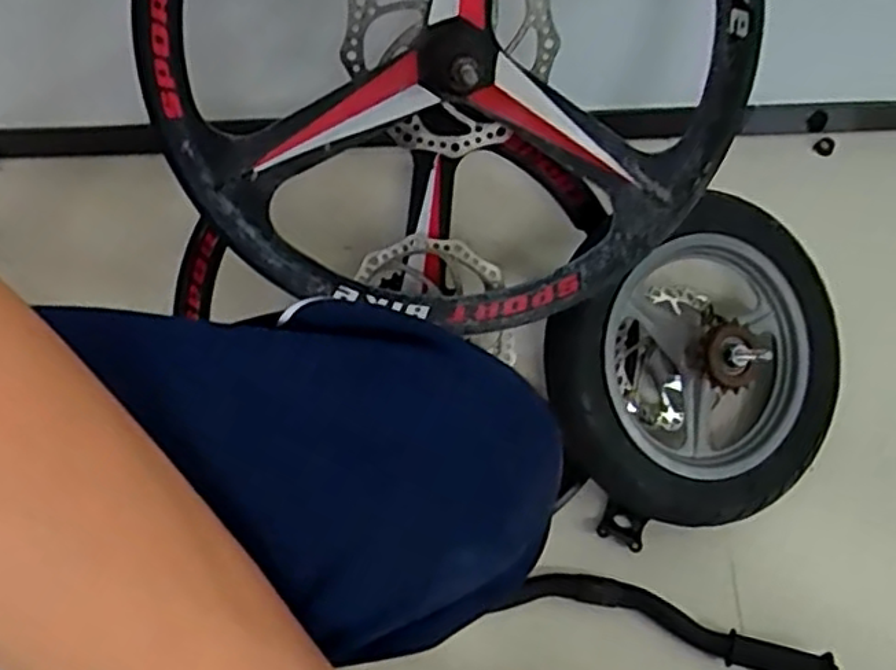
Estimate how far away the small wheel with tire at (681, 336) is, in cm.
73.1
